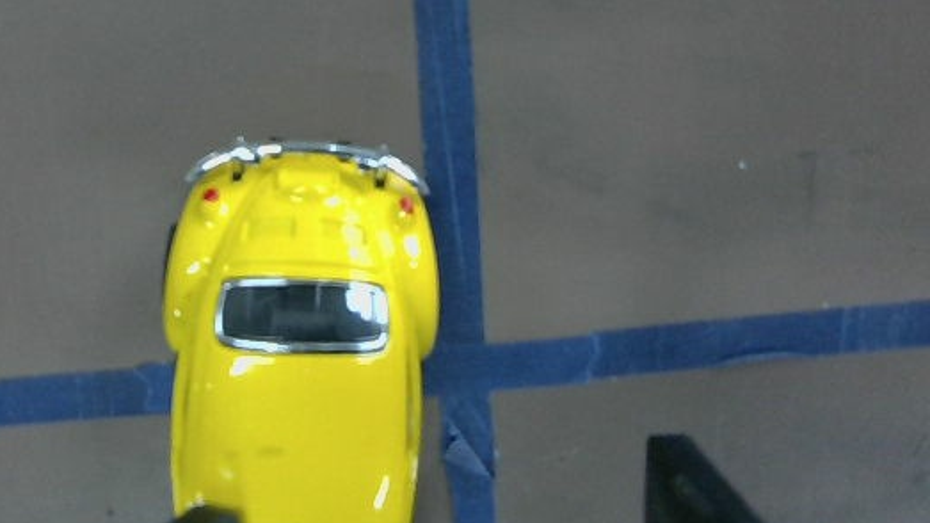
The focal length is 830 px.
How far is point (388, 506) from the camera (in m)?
0.13
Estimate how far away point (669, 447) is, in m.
0.14
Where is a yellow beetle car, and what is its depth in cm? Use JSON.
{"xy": [303, 292], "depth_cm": 12.5}
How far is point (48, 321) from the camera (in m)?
0.16
